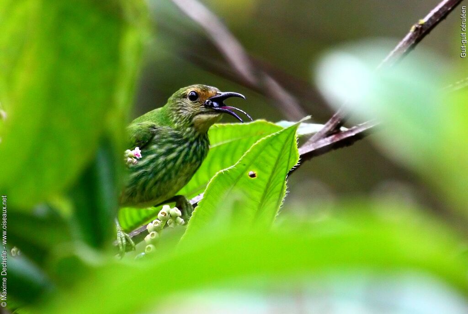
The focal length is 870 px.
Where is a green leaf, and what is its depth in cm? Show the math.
Position in the image: (213, 163)
Edge pixels: (124, 228), (266, 121)
Span in the image = √((266 − 124)² + (228 − 121)²) = 178 px
Physical span ≈ 6.0 cm
Distance from the camera = focal length × physical span ÷ span in the image = 870 × 6.0 ÷ 178 = 29.3 cm
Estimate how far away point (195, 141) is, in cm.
40.5
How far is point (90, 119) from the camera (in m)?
0.17
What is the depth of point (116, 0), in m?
0.17
